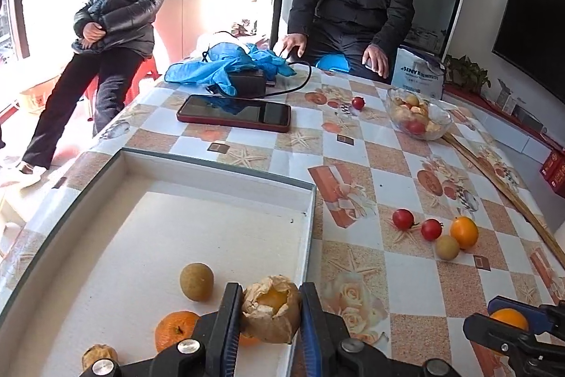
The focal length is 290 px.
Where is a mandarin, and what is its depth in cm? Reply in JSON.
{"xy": [176, 328], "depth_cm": 15.7}
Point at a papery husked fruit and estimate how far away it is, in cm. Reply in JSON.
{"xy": [271, 314], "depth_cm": 10.2}
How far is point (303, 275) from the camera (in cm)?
20.1
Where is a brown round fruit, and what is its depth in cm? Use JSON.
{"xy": [197, 282], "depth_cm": 19.2}
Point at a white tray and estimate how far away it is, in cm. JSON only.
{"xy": [137, 238], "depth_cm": 23.5}
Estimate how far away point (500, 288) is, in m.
0.240
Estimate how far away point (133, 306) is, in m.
0.193
